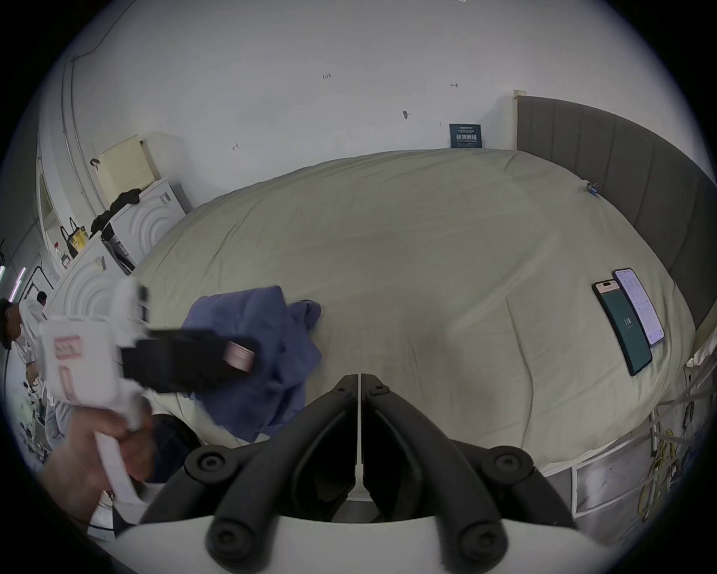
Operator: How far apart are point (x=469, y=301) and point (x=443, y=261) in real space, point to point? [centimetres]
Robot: 8.0
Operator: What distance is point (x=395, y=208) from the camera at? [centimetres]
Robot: 42.8
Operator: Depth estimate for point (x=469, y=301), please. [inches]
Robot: 9.6
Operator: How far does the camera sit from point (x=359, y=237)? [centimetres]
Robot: 38.0
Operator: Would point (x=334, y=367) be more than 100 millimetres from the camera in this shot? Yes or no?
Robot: Yes
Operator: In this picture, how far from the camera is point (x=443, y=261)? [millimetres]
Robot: 298
